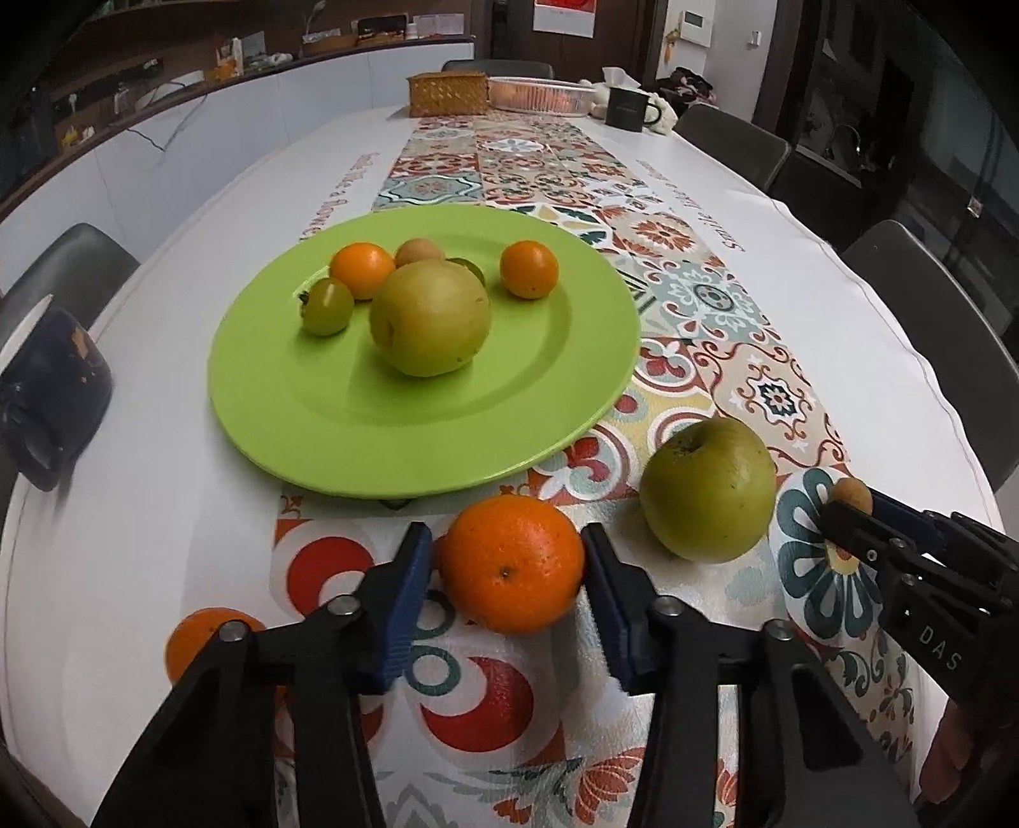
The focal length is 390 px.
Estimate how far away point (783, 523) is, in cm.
14.0
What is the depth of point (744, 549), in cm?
10.8
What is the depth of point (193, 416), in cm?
15.7
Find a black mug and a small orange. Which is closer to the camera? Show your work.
Black mug: pixel (621, 104), depth ≈ 57.0 cm
Small orange: pixel (511, 562), depth ≈ 9.6 cm
Depths: 9.6 < 57.0
Closer: small orange
